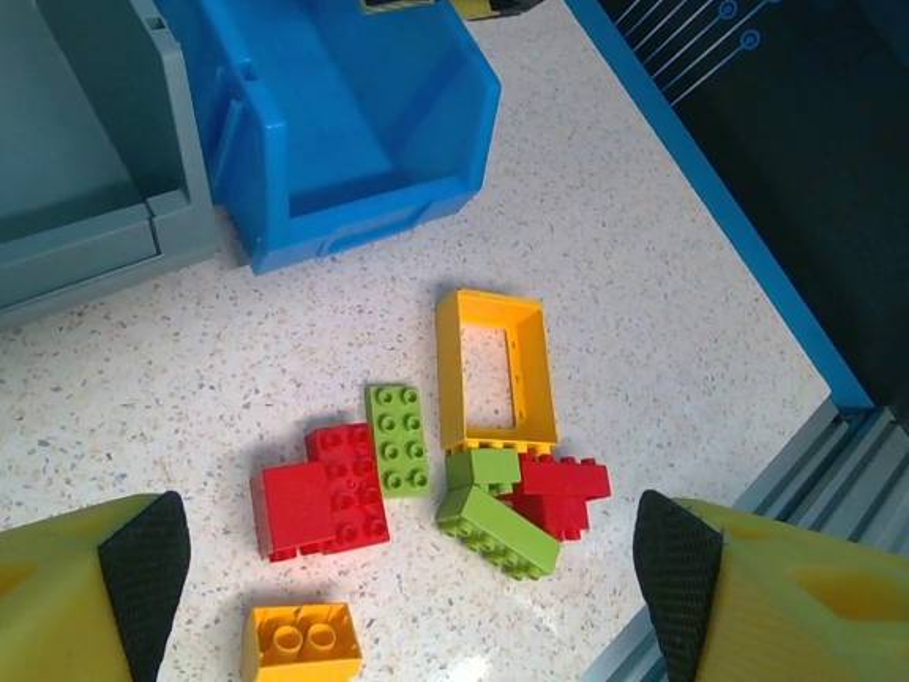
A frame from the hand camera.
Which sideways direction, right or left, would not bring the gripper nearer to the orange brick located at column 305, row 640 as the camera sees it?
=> right
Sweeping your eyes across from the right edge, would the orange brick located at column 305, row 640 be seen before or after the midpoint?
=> after
